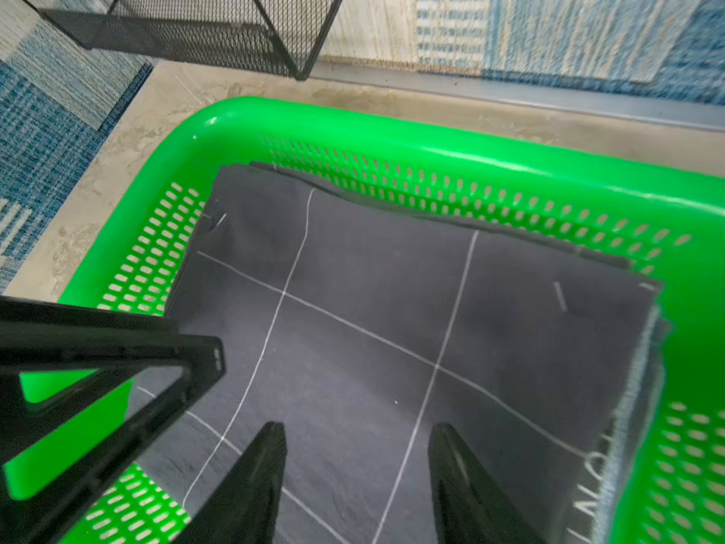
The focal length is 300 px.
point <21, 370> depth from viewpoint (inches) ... 2.6
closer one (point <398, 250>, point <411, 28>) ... point <398, 250>
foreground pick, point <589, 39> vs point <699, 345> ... point <699, 345>
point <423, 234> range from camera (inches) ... 6.3
